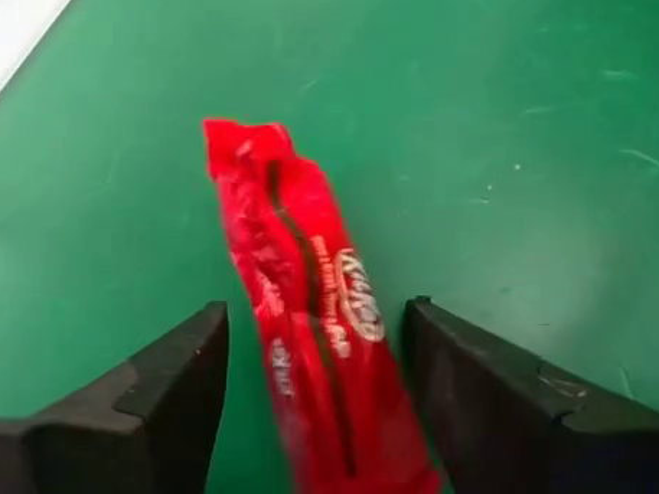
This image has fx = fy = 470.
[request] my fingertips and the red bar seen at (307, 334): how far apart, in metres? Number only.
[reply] 0.017
